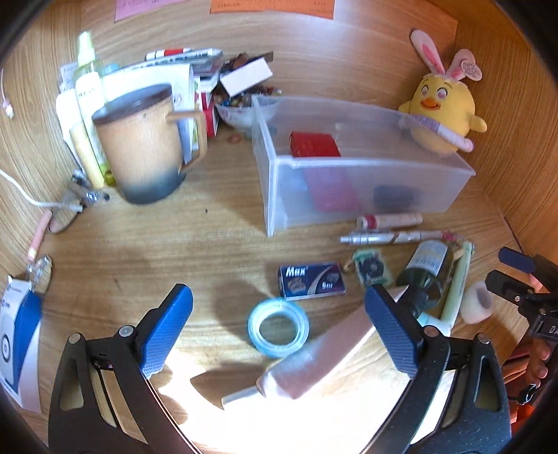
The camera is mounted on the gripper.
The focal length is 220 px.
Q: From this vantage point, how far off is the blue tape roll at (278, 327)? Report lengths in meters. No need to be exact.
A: Somewhere near 0.14 meters.
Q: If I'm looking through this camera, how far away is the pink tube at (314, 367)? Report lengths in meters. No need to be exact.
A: I'd estimate 0.11 meters.
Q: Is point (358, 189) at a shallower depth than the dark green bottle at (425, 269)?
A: no
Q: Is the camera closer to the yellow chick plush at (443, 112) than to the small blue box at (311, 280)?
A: no
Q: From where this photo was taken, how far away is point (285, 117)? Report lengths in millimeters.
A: Maybe 259 millimeters.
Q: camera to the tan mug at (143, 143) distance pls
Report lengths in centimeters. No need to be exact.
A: Around 16 centimeters.
